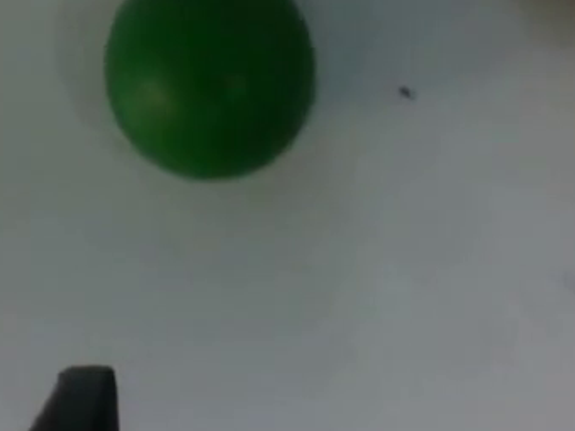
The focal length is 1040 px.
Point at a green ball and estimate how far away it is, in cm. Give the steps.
Position in the image: (209, 53)
Endpoints: (106, 69), (314, 69)
Span in the image = 314 - 106 = 208 px
True span ≈ 4.2 cm
Depth = focal length · true span / span in the image = 1040 · 4.2 / 208 = 21.0 cm
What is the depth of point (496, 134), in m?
0.24
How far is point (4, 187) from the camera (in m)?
0.23
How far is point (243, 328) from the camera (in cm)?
23.5
